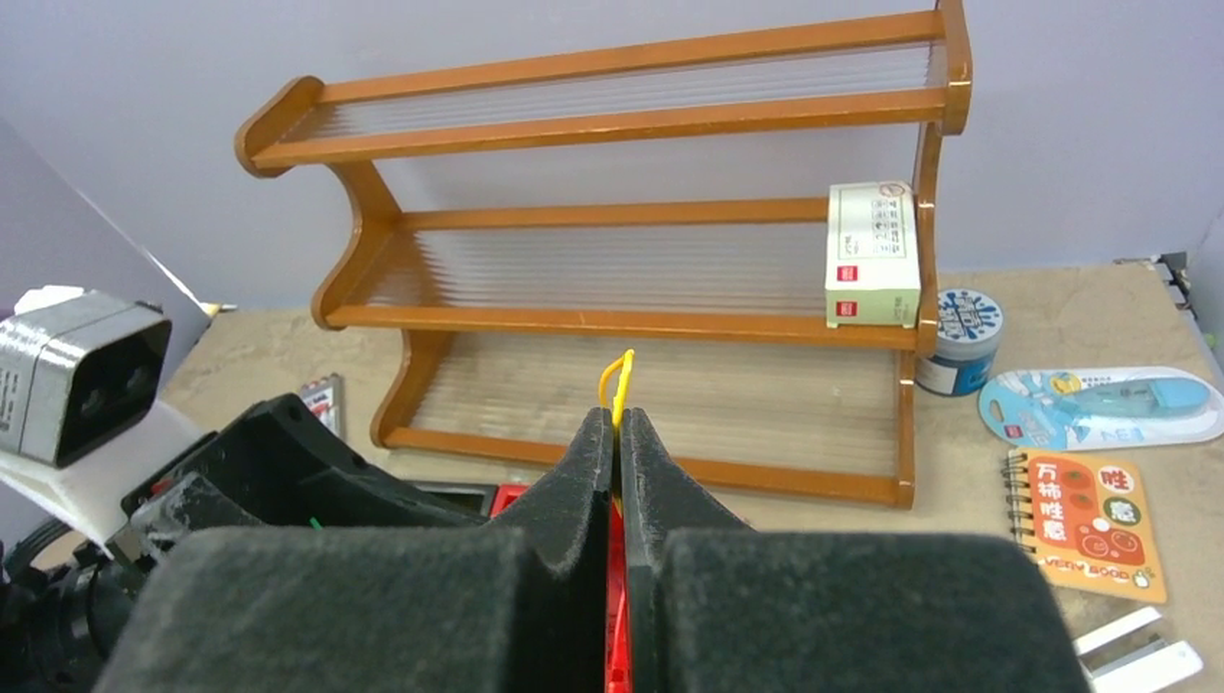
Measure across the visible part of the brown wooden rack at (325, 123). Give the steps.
True size ≈ 49.8 cm
Opposite edges: (252, 173), (933, 254)
Size in pixels = √((933 - 252)² + (254 - 173)²) = 686 px
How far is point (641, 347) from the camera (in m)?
0.651
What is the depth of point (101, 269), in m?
0.778
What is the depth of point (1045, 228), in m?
0.574
